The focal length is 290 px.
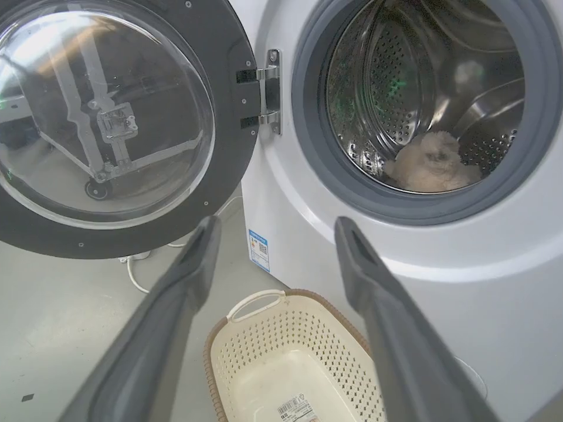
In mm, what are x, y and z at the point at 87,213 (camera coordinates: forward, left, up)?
(381, 268, -4)

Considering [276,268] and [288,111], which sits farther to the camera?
[276,268]

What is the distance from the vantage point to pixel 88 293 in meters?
0.744

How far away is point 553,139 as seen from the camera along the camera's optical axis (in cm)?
28.1

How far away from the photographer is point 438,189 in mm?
516

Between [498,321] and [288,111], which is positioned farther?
[288,111]

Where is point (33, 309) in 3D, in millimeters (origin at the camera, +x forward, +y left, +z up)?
(699, 644, -256)

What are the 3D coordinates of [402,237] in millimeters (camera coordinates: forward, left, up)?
(447, -185, -41)

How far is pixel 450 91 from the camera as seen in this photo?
25.46 inches

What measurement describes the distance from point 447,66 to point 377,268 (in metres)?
0.724

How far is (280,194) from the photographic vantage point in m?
0.579

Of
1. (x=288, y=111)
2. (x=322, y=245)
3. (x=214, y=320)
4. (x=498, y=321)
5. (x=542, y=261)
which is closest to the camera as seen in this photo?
(x=542, y=261)

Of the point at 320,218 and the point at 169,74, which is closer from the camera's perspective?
the point at 169,74

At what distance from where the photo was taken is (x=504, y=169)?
0.317m

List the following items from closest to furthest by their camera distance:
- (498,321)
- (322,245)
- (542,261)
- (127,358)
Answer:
(127,358), (542,261), (498,321), (322,245)

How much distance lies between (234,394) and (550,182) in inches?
22.35

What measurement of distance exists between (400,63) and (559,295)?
1.883 ft

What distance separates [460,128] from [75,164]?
2.427 feet

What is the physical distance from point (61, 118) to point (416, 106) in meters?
0.720

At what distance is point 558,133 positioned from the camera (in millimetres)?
276

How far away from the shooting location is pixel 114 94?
1.116 feet

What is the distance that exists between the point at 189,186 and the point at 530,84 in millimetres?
415

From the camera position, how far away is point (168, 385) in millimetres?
63
